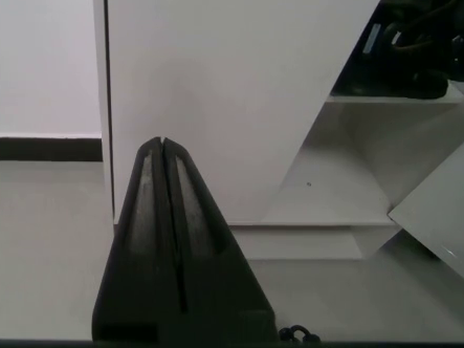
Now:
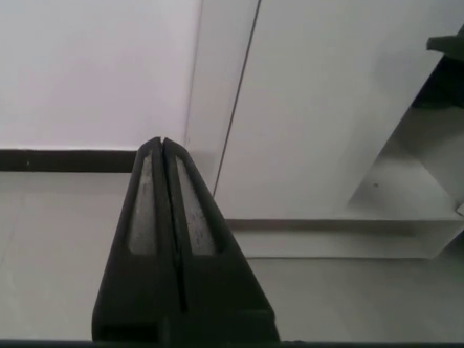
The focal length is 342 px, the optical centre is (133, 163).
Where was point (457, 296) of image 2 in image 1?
[386, 302]
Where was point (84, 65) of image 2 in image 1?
out of view
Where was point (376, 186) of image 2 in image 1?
[309, 185]
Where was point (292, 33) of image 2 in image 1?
[137, 16]
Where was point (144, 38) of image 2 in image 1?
[40, 13]
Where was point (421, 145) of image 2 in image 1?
[364, 137]
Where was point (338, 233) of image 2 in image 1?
[267, 233]
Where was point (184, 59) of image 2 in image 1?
[92, 37]
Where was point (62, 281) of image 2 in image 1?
out of view
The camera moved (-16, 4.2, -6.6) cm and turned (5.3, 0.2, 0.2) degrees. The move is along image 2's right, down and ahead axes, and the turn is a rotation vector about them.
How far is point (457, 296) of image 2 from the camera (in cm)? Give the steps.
In image 1: (386, 302)
Lens distortion: too large to triangulate
Depth ≈ 59.7 cm
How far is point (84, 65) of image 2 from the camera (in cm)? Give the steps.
In image 1: out of view, so can't triangulate
Depth ≈ 62.5 cm
